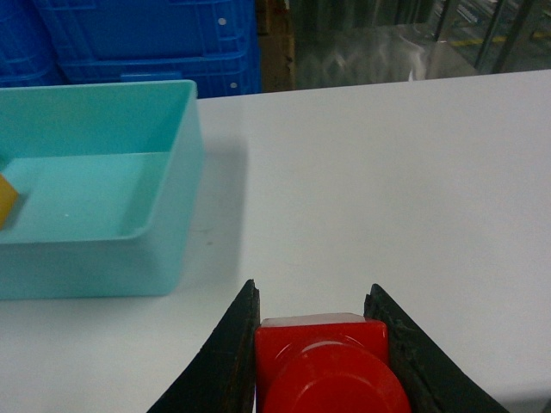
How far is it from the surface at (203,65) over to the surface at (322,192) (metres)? 0.326
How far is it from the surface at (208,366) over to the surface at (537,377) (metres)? 0.321
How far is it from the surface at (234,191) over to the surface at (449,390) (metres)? 0.374
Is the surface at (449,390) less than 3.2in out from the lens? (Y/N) Y.
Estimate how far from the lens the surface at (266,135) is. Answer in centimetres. 49.7
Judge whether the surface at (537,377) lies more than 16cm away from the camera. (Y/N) Y.
